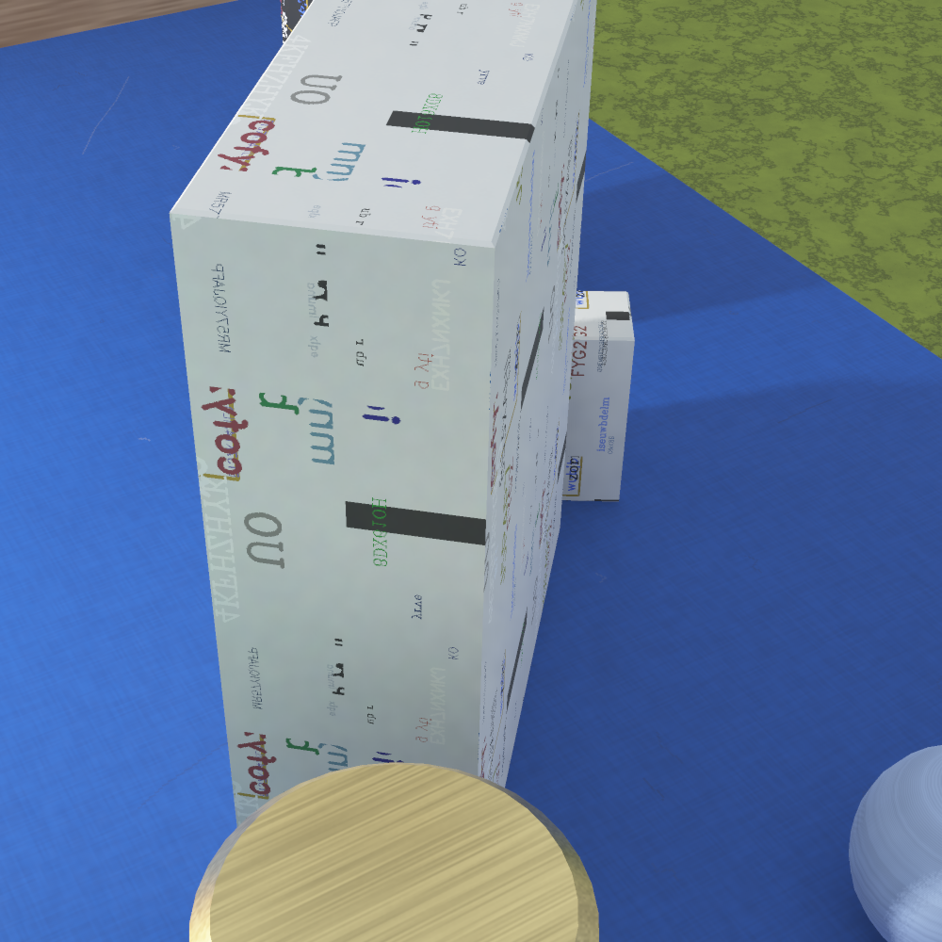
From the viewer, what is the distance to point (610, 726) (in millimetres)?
470

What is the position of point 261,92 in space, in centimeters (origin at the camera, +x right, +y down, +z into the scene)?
(-4.3, -7.8, 33.1)

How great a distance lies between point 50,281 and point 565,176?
0.33 meters

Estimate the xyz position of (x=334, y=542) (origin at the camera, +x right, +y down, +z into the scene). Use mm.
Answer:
(-29, 15, 334)

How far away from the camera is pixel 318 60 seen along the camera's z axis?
0.34 meters

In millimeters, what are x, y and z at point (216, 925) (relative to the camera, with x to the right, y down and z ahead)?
(-45, 80, 282)

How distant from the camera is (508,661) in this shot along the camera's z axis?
0.41 m

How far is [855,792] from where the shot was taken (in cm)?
45.2

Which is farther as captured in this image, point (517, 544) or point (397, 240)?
point (517, 544)

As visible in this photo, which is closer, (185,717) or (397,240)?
(397,240)

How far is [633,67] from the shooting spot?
255.5 cm

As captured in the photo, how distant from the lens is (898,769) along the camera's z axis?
39.8 cm

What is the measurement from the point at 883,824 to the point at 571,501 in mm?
193

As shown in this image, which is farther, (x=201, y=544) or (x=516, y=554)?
(x=201, y=544)

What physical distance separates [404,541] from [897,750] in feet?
0.67

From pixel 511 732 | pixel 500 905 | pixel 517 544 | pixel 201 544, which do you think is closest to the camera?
pixel 500 905

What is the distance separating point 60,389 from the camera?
1.963ft

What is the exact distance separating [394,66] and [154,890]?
0.731 ft

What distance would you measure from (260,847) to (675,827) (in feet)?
0.58

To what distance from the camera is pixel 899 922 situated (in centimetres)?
38.3

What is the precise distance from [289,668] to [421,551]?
50 millimetres

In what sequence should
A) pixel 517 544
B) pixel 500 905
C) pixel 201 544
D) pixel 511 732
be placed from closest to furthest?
1. pixel 500 905
2. pixel 517 544
3. pixel 511 732
4. pixel 201 544

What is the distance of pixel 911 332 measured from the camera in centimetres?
195.7
